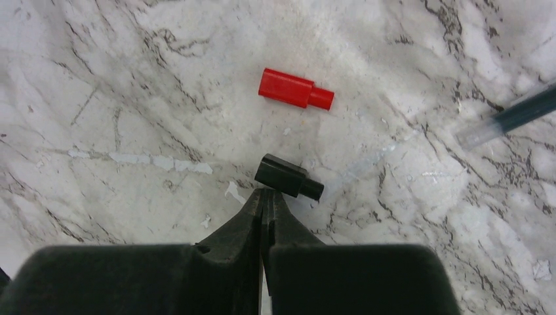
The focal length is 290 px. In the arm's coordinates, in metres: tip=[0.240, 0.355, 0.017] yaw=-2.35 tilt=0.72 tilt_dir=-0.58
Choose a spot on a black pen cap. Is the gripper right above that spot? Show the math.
Black pen cap: at (288, 177)
Going straight down, the gripper lands at: (268, 192)
Gap right in the image ≈ 0.012 m
Gap up in the image ≈ 0.011 m
Image right, in the arm's axes = (cos(yaw), sin(yaw)) = (cos(-2.35), sin(-2.35)) = (-0.703, -0.711)
Image up, in the arm's axes = (-sin(yaw), cos(yaw)) = (0.711, -0.703)
Move = gap right · image right + gap up · image up = 0.012 · (-0.703, -0.711) + 0.011 · (0.711, -0.703) = (-0.001, -0.016) m
Target = tip + move = (0.240, 0.355) + (-0.001, -0.016) = (0.239, 0.339) m
Distance to move = √((-0.001)² + (-0.016)²) = 0.016 m
Lined up (within 0.02 m)? 0.016 < 0.02, so yes
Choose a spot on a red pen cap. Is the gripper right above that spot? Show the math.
Red pen cap: at (295, 89)
Going straight down, the gripper lands at: (268, 192)
Gap right in the image ≈ 0.016 m
Gap up in the image ≈ 0.052 m
Image right, in the arm's axes = (cos(yaw), sin(yaw)) = (cos(-2.35), sin(-2.35)) = (-0.703, -0.711)
Image up, in the arm's axes = (-sin(yaw), cos(yaw)) = (0.711, -0.703)
Move = gap right · image right + gap up · image up = 0.016 · (-0.703, -0.711) + 0.052 · (0.711, -0.703) = (0.026, -0.048) m
Target = tip + move = (0.240, 0.355) + (0.026, -0.048) = (0.266, 0.307) m
Distance to move = √(0.026² + (-0.048)²) = 0.055 m
Lined up (within 0.02 m)? 0.055 ≥ 0.02, so no
